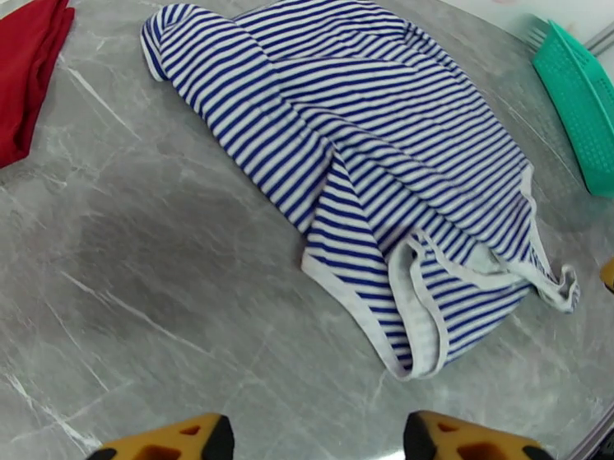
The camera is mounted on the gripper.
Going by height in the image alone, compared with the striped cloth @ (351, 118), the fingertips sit lower.
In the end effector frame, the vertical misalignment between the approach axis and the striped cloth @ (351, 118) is 62 millimetres up.
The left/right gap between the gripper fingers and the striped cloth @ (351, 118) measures 25 millimetres right.
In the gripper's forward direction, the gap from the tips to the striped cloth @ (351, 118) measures 250 millimetres.
